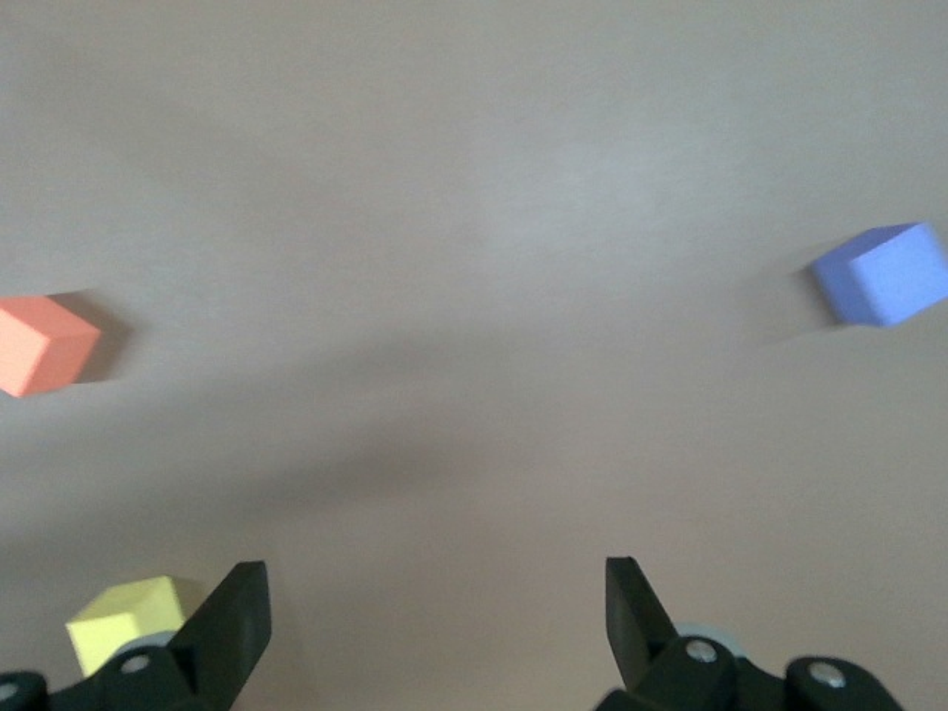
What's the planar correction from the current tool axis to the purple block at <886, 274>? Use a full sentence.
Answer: It's 12.9in to the right and 3.6in up in the gripper's frame.
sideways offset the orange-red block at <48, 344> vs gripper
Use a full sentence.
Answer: Centering the tool tip on the orange-red block at <48, 344> calls for a sideways translation of 13.0in to the left.
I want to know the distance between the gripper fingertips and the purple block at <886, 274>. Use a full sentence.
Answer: The distance from the fingertips to the purple block at <886, 274> is 17.4in.
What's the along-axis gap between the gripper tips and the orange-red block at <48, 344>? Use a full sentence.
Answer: The axial distance from the jaws to the orange-red block at <48, 344> is 11.8in.
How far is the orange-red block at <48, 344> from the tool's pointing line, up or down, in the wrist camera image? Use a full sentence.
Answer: The TCP, moving up or down in the tool frame to center on the orange-red block at <48, 344>, needs to go 1.4in up.
